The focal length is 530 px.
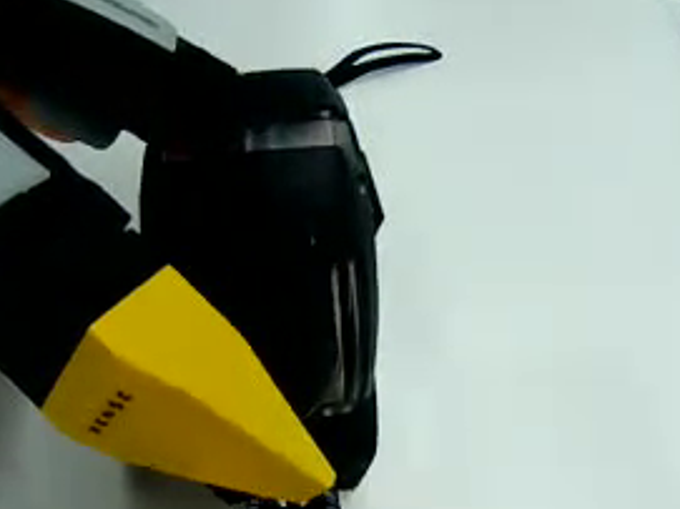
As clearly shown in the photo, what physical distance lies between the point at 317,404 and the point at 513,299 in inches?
3.96

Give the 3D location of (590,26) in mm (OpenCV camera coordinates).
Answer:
(191, -177, 346)

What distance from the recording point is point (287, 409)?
0.09m

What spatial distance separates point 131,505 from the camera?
124mm

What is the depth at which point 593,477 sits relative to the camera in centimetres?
13.2

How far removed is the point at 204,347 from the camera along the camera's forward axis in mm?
77

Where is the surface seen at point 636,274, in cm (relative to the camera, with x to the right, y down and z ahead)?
(11.5, 0.5, 18.4)

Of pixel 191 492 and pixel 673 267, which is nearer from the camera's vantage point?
pixel 191 492

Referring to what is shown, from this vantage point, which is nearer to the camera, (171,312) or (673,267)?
(171,312)

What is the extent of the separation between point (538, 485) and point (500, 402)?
2.8 cm

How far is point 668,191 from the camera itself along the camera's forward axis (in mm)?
219

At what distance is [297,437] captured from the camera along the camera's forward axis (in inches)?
3.33

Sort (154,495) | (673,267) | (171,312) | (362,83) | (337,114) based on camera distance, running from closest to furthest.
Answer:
(171,312), (337,114), (154,495), (673,267), (362,83)

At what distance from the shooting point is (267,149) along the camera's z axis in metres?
0.09

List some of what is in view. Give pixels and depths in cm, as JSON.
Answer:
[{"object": "black tape measure case", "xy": [284, 269], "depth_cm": 8.7}]

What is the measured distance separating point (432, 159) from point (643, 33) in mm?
285

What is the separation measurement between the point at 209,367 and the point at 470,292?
0.385 ft

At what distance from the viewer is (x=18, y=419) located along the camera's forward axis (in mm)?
138
